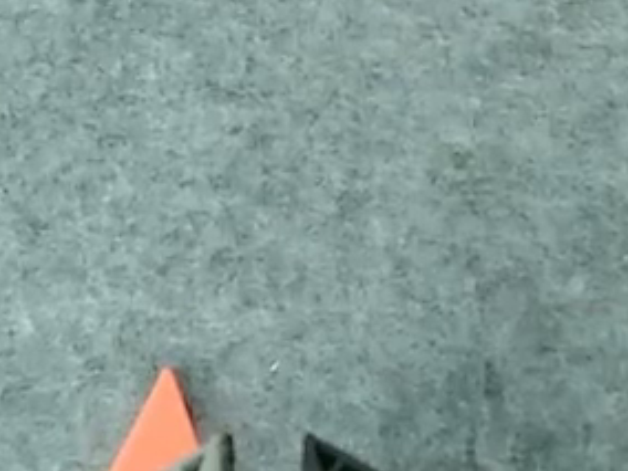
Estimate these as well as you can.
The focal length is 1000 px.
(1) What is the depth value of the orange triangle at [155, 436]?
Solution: 18.8 cm
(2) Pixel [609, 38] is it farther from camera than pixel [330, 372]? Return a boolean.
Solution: true
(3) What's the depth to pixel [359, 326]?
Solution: 21.3 cm
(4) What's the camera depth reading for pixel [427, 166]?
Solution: 23.3 cm
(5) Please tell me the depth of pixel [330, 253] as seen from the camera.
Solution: 22.1 cm
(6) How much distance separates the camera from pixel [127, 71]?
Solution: 23.9 cm
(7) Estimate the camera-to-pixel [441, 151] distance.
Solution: 23.5 cm
